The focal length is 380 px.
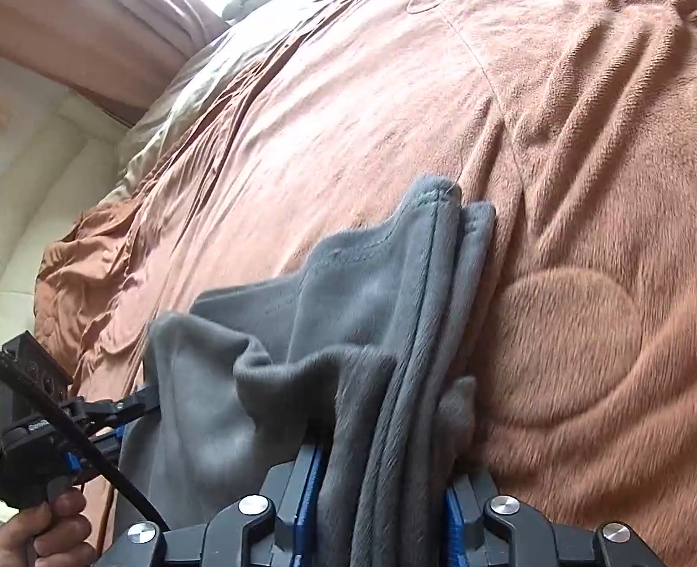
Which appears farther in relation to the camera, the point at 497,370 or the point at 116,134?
the point at 116,134

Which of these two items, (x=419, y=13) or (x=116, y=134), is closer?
(x=419, y=13)

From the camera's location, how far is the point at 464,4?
9.61 inches

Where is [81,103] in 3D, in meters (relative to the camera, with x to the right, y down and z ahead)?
(-1.171, -0.826, 1.280)

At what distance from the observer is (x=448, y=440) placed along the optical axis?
0.090m

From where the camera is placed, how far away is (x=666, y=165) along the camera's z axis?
3.47 inches

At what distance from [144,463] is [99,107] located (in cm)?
173.1

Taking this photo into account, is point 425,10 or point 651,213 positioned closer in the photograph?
point 651,213

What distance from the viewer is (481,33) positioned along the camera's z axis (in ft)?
0.674

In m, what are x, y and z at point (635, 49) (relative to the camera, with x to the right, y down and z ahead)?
(0.116, -0.105, 0.108)

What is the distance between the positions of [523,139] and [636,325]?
8.7 cm

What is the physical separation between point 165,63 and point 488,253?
163.6cm

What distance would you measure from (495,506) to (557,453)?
1.02 inches

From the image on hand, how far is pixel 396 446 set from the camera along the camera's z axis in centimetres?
8.6

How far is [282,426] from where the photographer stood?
4.74 inches

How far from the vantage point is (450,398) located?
0.094 m

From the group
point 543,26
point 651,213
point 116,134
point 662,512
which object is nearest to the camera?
point 662,512

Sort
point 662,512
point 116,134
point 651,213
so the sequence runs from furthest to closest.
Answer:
1. point 116,134
2. point 651,213
3. point 662,512

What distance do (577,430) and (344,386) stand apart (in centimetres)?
6.3

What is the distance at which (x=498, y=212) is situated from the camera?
5.10 inches

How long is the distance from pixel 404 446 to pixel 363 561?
31mm

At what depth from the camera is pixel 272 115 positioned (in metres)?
0.397

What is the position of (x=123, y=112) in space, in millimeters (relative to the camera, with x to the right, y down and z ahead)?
(-964, -758, 1357)
